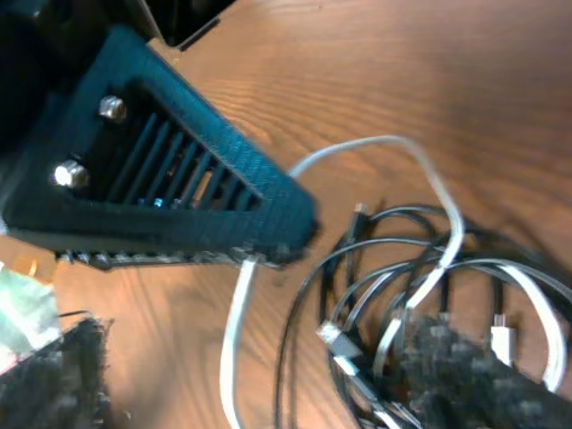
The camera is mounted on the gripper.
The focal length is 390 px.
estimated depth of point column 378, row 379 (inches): 9.6
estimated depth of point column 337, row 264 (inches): 12.8
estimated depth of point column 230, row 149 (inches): 4.0
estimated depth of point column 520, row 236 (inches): 9.5
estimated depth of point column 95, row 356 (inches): 3.5
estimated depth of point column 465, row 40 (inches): 13.0
